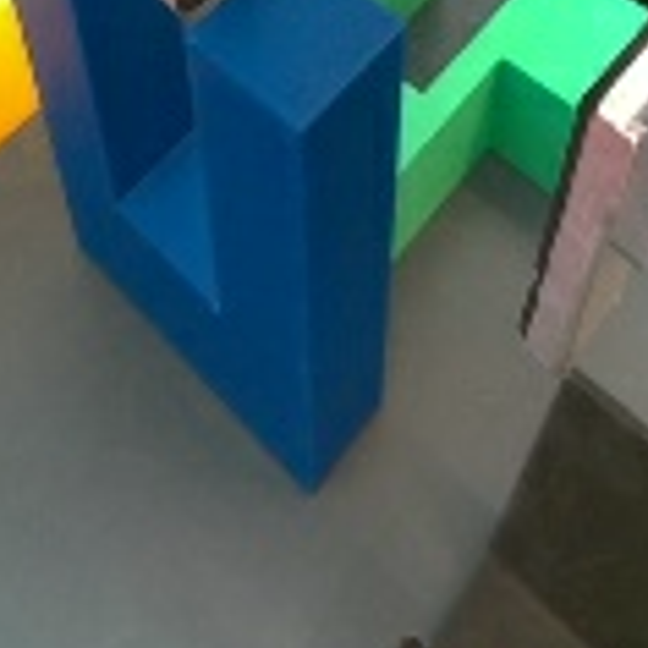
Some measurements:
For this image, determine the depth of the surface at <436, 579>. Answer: 21.7 cm
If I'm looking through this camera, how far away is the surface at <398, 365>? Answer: 24.6 cm
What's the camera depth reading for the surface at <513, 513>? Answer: 20.9 cm
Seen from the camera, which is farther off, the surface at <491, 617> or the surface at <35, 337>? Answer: the surface at <35, 337>
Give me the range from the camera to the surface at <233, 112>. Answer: 16.0 cm
